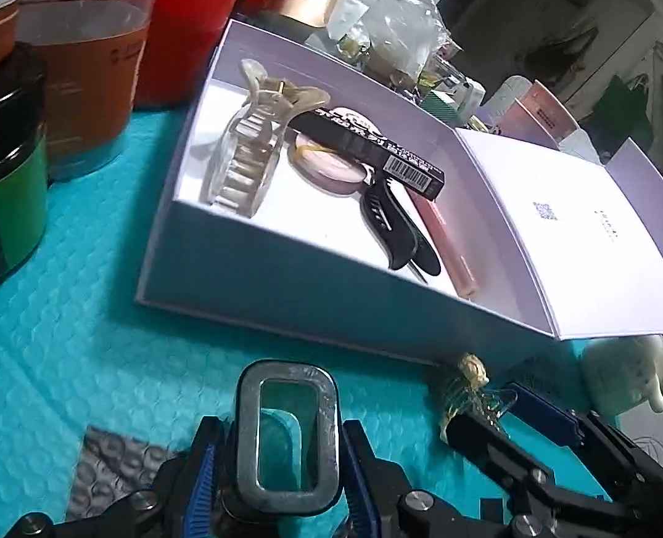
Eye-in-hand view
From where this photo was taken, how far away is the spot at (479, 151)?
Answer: 31.7 cm
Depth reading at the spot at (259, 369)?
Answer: 10.2 cm
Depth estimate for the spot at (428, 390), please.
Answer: 19.7 cm
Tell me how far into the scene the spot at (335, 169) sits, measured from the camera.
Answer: 24.6 cm
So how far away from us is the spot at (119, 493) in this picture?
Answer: 9.1 cm
